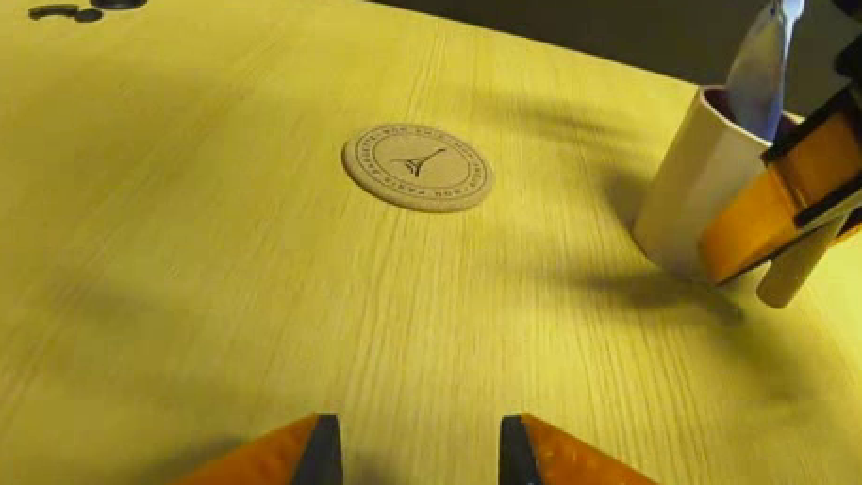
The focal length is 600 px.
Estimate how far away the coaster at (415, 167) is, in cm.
36.3
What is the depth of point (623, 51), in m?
0.608
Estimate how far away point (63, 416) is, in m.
0.164
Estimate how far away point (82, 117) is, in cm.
32.0
